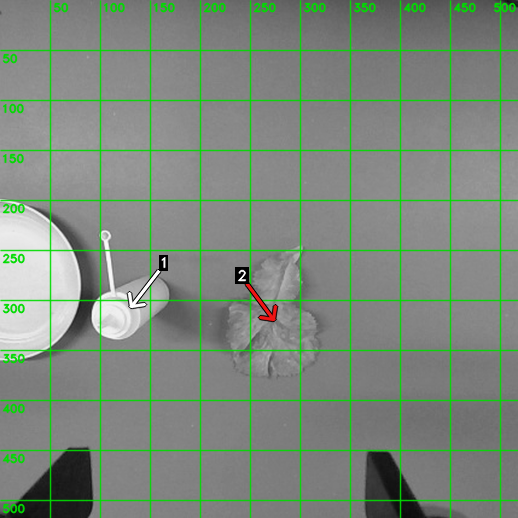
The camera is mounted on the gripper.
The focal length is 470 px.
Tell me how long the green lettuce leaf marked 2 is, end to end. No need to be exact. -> 6 inches.
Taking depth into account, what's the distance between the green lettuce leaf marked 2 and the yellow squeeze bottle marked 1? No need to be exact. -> 8 inches.
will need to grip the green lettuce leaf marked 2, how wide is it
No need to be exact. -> 4 inches.
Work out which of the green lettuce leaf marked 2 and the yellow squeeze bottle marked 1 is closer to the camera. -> The yellow squeeze bottle.
